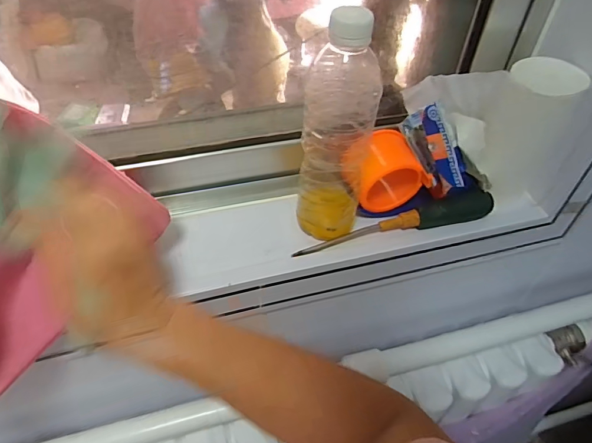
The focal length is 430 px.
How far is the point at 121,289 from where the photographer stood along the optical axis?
0.31m

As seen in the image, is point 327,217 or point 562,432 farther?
point 562,432

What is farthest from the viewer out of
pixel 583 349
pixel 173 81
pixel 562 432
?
pixel 173 81

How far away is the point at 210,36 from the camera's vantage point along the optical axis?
225.1 cm

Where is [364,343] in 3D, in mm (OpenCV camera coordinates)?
(105, 187, 660)

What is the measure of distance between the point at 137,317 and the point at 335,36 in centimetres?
25.1

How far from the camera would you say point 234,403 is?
1.094 feet

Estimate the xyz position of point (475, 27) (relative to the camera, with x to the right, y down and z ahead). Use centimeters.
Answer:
(18.7, -20.2, 44.9)

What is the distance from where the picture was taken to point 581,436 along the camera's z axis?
1.34 m

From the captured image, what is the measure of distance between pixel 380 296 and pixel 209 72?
1.99 m

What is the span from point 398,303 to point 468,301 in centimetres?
10.0

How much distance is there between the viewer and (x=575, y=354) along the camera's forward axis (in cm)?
65.4

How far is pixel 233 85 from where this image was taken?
92.51 inches

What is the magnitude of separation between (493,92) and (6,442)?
684 millimetres

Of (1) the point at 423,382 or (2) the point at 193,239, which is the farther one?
(1) the point at 423,382

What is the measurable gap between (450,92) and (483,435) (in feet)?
1.65

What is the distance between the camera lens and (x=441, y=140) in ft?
1.34

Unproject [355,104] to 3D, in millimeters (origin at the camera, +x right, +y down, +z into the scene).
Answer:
(54, -105, 387)

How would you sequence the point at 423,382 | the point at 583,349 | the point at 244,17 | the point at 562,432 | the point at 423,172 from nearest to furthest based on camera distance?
1. the point at 423,172
2. the point at 423,382
3. the point at 583,349
4. the point at 562,432
5. the point at 244,17

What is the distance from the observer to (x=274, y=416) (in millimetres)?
334

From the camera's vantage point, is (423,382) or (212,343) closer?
(212,343)

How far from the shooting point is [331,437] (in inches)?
13.22

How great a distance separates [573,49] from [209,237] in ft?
1.37
